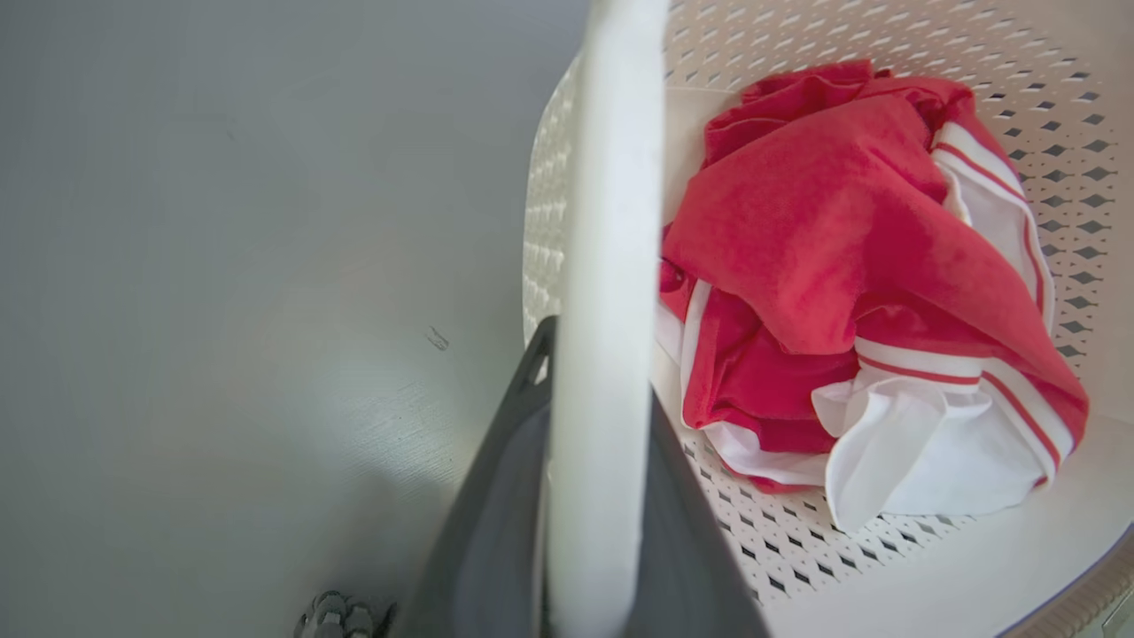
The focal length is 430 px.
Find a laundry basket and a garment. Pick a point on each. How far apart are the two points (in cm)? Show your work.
Laundry basket: pixel (927, 574), depth: about 15.3 cm
Garment: pixel (880, 384), depth: about 16.6 cm
Offset across the image: about 7.0 cm
Depth offset = 16.6 - 15.3 = 1.3 cm
Straight-line distance = sqrt(offset across the image^2 + depth offset^2) = sqrt(7.0^2 + 1.3^2) = 7.1 cm
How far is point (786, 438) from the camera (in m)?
0.198
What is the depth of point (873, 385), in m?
0.167
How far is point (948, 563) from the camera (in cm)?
15.6
